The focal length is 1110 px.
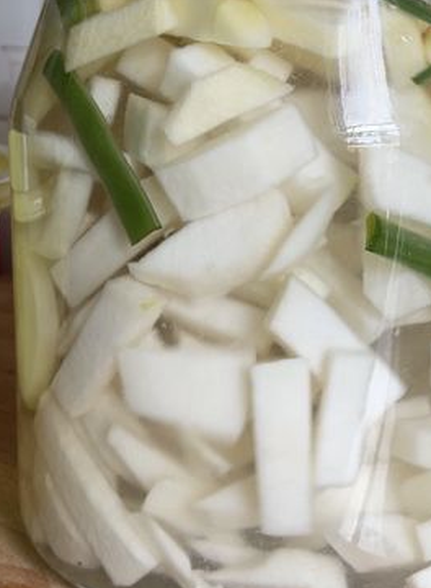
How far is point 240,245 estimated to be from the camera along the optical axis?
1.27ft

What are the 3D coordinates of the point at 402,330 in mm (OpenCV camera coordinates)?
(67, 13, 399)

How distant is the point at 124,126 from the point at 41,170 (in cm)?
5

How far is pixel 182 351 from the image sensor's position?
1.30ft

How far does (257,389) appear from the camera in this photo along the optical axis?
388 millimetres

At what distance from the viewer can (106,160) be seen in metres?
0.40

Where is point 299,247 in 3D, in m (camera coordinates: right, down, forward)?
(0.03, -0.02, 0.39)

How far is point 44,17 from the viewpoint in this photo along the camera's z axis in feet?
1.50

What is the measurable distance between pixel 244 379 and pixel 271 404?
0.01 meters

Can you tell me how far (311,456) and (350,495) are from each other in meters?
0.02

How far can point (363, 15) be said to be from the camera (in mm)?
387

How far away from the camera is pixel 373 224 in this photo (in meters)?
0.39

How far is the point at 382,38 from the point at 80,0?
12 cm

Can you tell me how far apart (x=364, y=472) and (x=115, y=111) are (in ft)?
0.52

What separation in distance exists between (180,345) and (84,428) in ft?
0.19

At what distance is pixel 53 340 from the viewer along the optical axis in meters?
0.44

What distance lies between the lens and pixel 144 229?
1.28 feet

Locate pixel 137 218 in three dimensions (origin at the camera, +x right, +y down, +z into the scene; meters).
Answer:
(-0.03, -0.03, 0.39)
